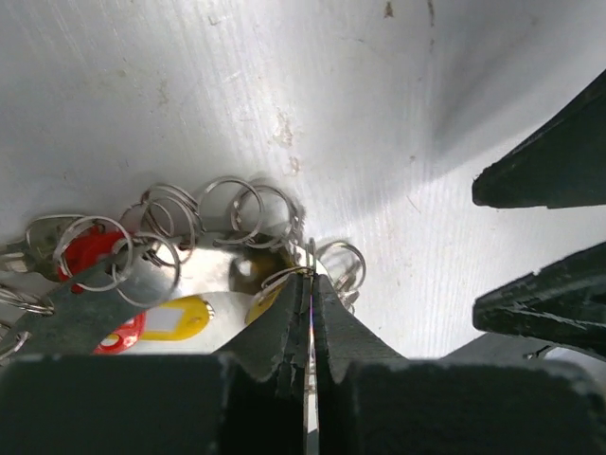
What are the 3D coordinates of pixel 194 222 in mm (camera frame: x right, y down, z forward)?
(-37, -2, 143)

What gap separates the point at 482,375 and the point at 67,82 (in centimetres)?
12.1

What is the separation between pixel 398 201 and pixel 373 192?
0.02 meters

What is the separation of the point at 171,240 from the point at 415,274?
0.441 ft

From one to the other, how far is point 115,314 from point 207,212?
45mm

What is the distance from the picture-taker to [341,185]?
168 mm

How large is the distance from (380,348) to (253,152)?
87 mm

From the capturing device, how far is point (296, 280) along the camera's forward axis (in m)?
0.13

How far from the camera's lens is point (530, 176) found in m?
0.15

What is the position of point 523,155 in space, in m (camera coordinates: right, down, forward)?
(0.079, -0.026, 0.145)

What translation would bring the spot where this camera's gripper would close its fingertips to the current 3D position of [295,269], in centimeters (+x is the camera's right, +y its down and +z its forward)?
(-0.6, -0.2, 2.1)

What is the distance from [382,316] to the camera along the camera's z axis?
0.23 m

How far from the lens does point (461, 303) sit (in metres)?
0.26

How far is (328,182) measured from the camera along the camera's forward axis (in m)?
0.16

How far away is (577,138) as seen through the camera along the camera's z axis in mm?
135

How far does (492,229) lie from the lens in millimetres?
233

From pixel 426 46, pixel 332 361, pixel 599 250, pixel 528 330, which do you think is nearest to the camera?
pixel 332 361

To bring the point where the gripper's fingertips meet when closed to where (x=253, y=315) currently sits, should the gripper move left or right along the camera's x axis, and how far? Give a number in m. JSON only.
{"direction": "left", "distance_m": 0.024}

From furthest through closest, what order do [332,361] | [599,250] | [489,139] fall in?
[489,139] > [599,250] > [332,361]

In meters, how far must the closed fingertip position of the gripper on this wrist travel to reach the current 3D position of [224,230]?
0.04

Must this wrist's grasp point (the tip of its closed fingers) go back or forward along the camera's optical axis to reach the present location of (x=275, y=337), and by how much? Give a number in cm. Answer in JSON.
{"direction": "back", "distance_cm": 6.3}

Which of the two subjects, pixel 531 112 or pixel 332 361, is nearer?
pixel 332 361

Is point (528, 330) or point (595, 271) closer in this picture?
point (595, 271)

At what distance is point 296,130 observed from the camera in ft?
0.48

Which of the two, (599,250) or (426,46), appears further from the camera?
(426,46)

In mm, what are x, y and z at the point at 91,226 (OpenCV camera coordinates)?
(-65, 0, 129)

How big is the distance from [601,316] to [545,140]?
2.42 inches
